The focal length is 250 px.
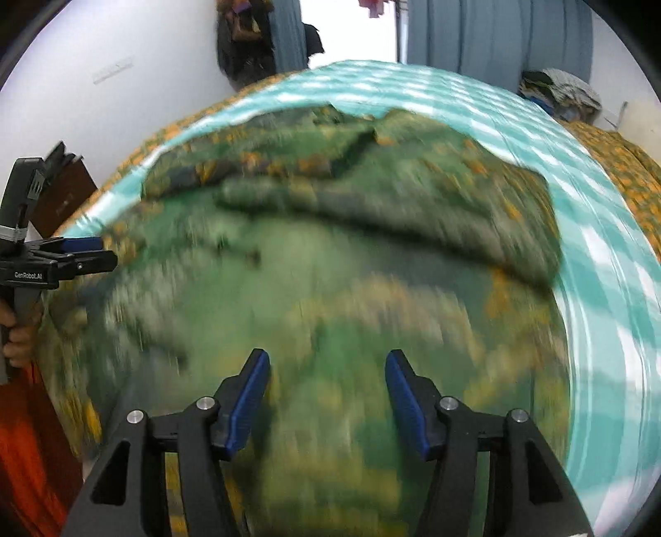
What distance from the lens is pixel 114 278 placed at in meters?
0.185

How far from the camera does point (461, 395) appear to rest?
11.7 centimetres

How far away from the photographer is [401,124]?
1.060ft

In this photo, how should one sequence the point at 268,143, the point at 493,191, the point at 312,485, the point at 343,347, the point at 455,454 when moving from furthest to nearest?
the point at 268,143 > the point at 493,191 > the point at 343,347 > the point at 312,485 > the point at 455,454

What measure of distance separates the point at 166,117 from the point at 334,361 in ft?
8.036

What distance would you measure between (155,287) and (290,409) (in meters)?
0.149

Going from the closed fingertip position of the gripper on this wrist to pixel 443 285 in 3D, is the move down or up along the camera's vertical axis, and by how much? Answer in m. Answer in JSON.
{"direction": "up", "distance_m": 0.038}

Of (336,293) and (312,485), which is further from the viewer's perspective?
(336,293)

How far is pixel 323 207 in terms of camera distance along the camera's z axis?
0.204 meters

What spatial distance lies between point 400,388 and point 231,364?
0.096 metres

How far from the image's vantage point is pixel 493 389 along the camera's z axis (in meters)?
0.116

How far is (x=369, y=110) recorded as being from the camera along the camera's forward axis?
1.500 ft

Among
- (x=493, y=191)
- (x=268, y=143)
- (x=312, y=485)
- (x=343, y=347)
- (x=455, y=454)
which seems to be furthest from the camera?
(x=268, y=143)

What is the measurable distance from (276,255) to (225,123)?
0.514 meters

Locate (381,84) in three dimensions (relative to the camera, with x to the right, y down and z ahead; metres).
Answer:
(0.177, -0.664, 0.624)

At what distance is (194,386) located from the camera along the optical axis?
5.10 inches

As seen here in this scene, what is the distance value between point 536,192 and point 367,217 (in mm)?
212

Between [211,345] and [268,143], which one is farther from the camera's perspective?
[268,143]

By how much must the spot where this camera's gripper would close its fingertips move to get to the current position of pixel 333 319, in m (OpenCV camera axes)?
(0.002, -0.018, 0.022)

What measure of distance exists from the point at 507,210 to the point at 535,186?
0.100 meters

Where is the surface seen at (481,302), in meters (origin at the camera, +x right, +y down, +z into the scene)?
(0.106, 0.010, 0.153)

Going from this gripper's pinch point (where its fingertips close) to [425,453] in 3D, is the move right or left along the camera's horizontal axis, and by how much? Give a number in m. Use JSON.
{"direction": "right", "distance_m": 0.028}

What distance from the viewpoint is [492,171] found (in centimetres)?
21.7

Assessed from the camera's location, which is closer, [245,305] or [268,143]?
[245,305]

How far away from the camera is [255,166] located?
25.8 centimetres

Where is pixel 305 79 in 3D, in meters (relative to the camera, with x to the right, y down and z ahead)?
(-0.087, -0.800, 0.731)

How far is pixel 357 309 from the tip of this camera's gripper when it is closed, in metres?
0.039
